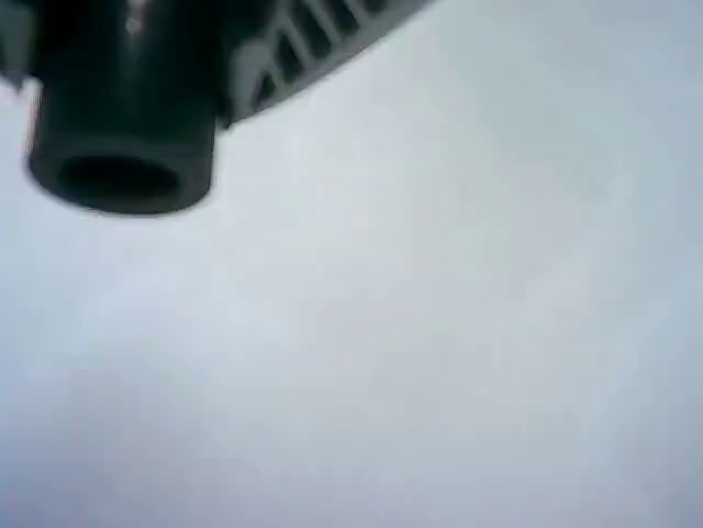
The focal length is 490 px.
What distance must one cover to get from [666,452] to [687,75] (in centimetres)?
16.7

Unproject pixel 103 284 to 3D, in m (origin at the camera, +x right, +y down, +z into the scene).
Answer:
(-0.098, 0.008, 0.188)

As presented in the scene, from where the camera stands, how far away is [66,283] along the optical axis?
0.187 meters

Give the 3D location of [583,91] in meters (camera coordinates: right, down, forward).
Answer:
(0.074, -0.058, 0.167)

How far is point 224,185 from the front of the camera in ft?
0.573

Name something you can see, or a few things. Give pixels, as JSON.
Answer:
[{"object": "black sleeve", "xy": [122, 149]}]

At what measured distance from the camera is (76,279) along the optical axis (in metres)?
0.187

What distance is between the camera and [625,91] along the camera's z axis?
0.168 metres

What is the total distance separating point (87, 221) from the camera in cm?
17.8

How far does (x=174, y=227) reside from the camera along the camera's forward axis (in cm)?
18.0

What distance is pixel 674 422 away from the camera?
0.224 metres

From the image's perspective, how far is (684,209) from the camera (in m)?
0.184
